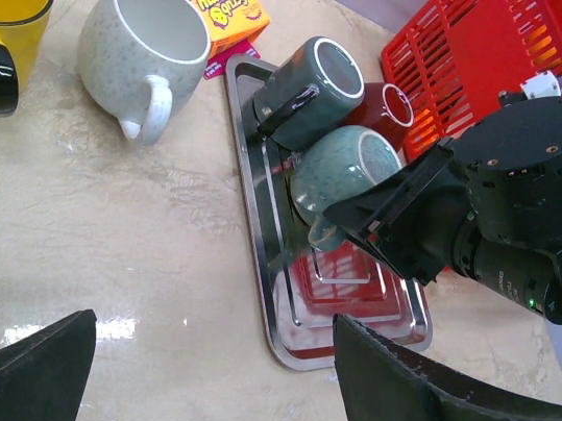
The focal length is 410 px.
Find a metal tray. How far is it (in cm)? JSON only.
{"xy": [303, 296], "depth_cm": 40.6}
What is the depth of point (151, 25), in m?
0.320
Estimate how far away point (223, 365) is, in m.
0.333
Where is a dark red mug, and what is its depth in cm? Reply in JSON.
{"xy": [385, 112], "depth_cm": 45.0}
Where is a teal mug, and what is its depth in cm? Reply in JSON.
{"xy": [351, 158], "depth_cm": 36.5}
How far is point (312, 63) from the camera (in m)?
0.389
